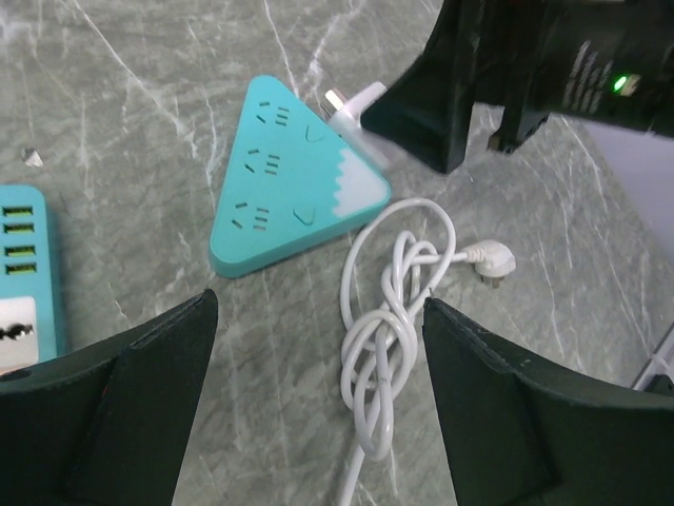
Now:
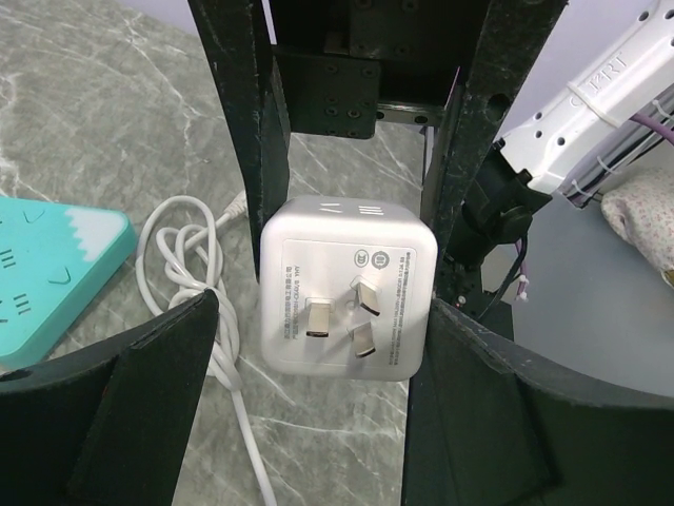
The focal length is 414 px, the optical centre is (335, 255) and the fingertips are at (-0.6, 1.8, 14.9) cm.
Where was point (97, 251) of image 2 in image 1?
[348, 210]
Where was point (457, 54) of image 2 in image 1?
out of view
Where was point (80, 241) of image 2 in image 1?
[338, 189]
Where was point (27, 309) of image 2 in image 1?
[262, 227]
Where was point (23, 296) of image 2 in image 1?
[265, 212]
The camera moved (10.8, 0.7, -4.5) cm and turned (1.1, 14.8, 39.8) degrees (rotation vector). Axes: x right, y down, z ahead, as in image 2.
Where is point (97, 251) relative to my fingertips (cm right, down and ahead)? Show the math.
In image 1: (348, 210)
Lens distortion: small
With the camera's turn undone = (348, 210) rotated by (-1.1, -14.8, -39.8) degrees = (217, 255)
Shift in x = 217 - 97 = 120 px
Pixels from centre = 217 - 335 = -118 px
Depth = (focal length · move right - pixels from centre · move ahead) / shift = (414 · 10.8 - (-118) · (-4.5)) / 120 = (4471.2 - 531) / 120 = 3940.2 / 120 = 32.8 cm
Right of the camera ≈ -19.1 cm
Down from the camera ≈ -0.3 cm
From the fingertips = (right, down, depth) - fingertips = (-19.1, -0.3, 32.8) - (-0.6, 1.8, 14.9) = (-18.5, -2.1, 17.9) cm
Is that point where the fingertips would close? no
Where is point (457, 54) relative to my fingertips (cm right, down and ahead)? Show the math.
In image 1: out of view, so can't triangulate
Depth by eye ≈ 14.5 cm
Right of the camera = (x - centre x) · depth / focal length = (457 - 335) · 14.5 / 414 = 4.3 cm
Down from the camera = (y - centre y) · depth / focal length = (54 - 255) · 14.5 / 414 = -7.0 cm
From the fingertips = (right, down, depth) - fingertips = (4.3, -7.0, 14.5) - (-0.6, 1.8, 14.9) = (4.9, -8.8, -0.4) cm
Is that point where the fingertips would close? no
